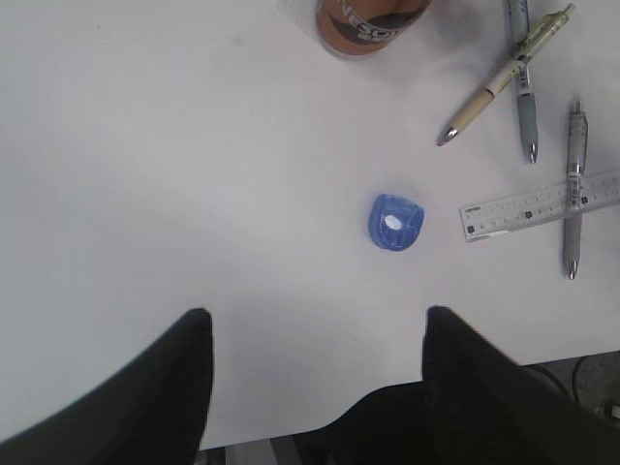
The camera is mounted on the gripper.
- distance from camera to the point at (38, 86): 31.1cm
- depth reading for the blue pencil sharpener at (396, 222): 35.0cm
- closest to lens, the point at (113, 40) or the point at (492, 114): The point at (113, 40)
- measured depth of the grey pen at (573, 194): 39.8cm
- measured depth of the point at (349, 219): 36.3cm
